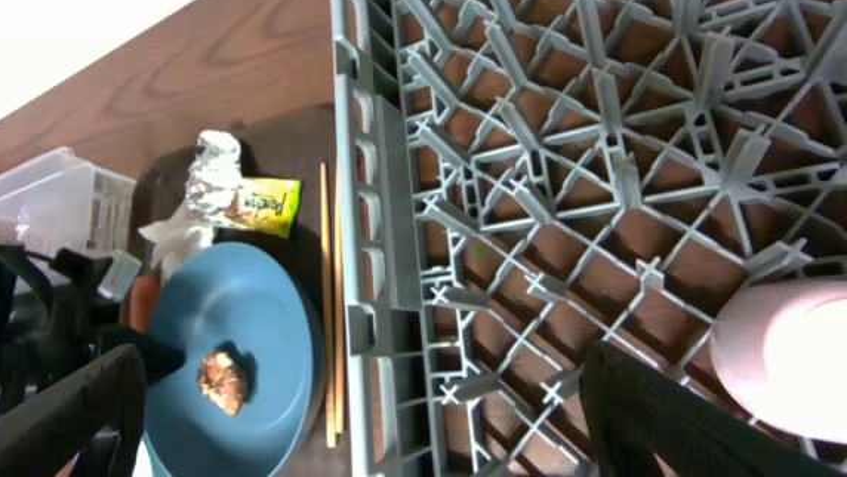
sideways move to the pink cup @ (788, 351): 15 cm to the right
